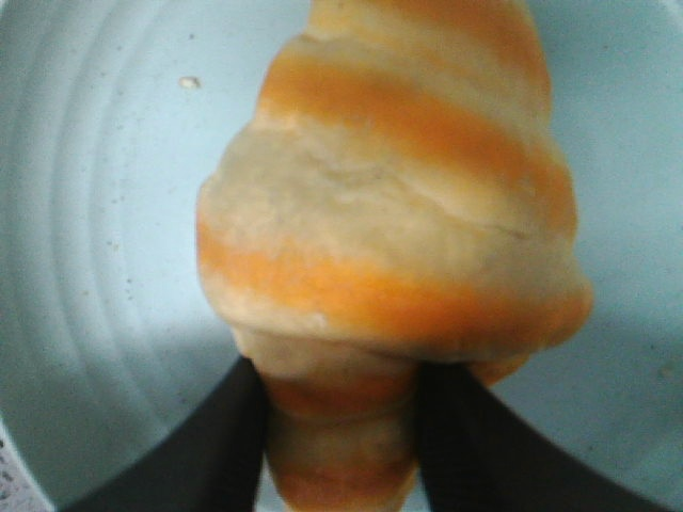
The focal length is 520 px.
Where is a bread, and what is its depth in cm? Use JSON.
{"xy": [387, 213], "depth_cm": 8.6}
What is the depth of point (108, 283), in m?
0.133
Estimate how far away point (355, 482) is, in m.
0.106
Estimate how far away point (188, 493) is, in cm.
6.5
